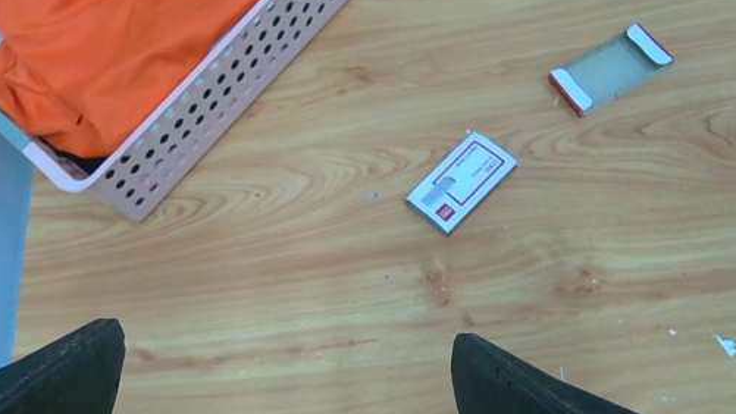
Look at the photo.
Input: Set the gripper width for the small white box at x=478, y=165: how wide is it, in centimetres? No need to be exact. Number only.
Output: 4
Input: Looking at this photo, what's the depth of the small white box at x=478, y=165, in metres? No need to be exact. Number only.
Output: 0.39
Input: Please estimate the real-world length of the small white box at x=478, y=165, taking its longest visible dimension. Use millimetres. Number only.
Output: 69
